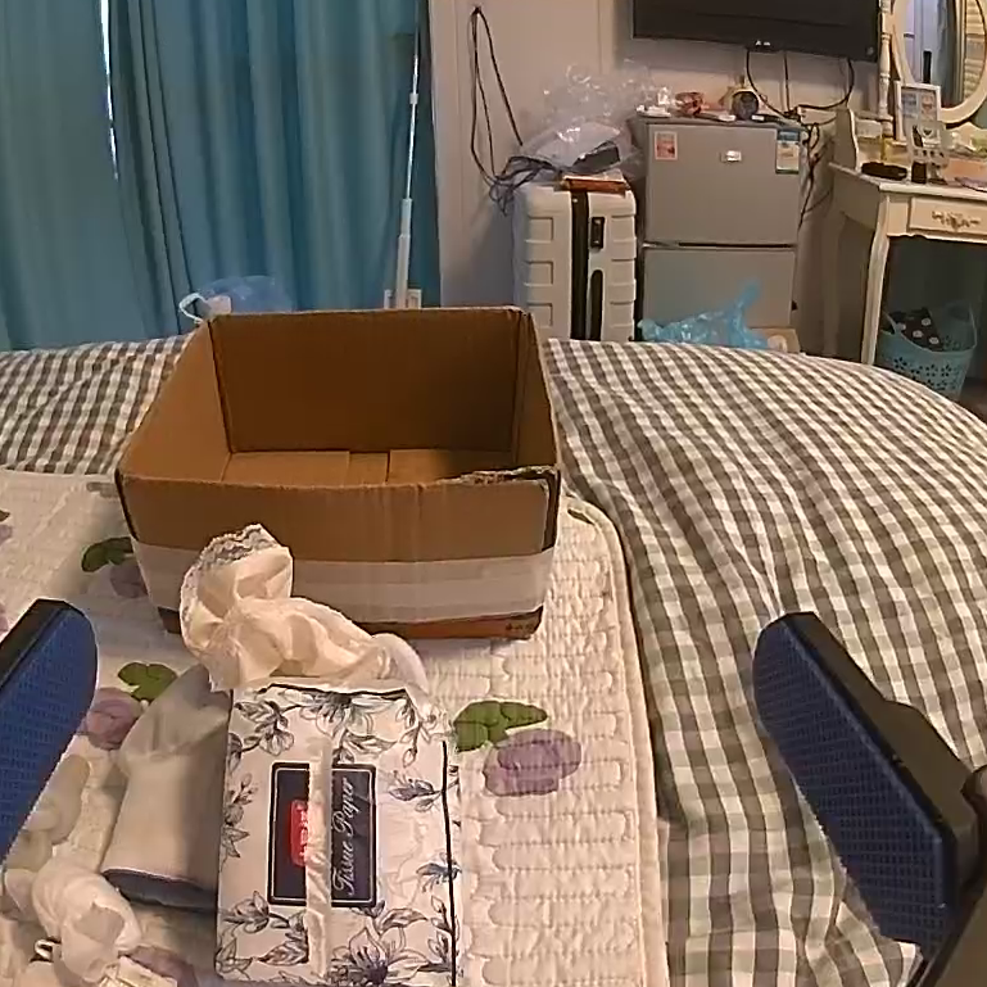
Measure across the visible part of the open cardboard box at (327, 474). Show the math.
Actual span ≈ 21.3 cm
Endpoints: (116, 477), (558, 471)
Span in the image = √((558 − 116)² + (477 − 471)²) = 442 px
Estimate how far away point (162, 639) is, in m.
0.415
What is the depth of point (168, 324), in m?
2.405
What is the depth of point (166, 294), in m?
2.384
